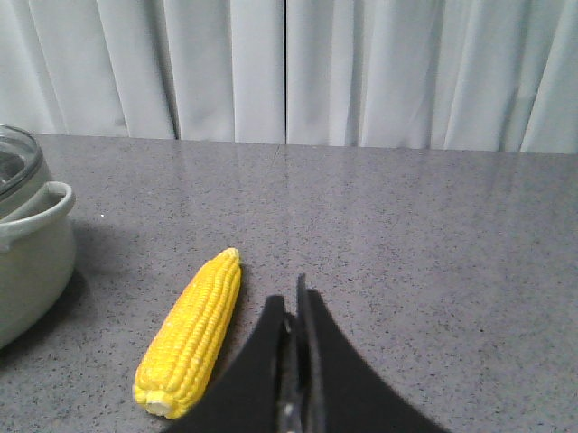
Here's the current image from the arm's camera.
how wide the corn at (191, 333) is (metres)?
0.049
